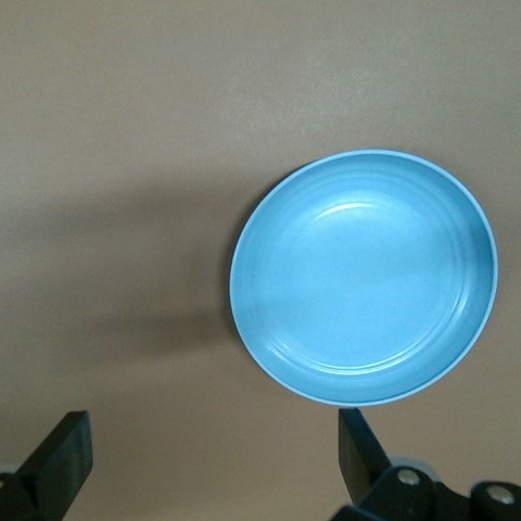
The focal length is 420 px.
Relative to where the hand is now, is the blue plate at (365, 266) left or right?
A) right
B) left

A) right

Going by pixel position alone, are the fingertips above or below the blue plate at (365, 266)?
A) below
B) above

A) below

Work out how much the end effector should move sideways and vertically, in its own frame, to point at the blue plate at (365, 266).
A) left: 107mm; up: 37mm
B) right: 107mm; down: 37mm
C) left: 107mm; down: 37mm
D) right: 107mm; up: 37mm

D) right: 107mm; up: 37mm

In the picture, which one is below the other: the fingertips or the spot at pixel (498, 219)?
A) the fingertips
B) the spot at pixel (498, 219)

A) the fingertips

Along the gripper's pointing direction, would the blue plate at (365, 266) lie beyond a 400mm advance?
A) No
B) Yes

A) No

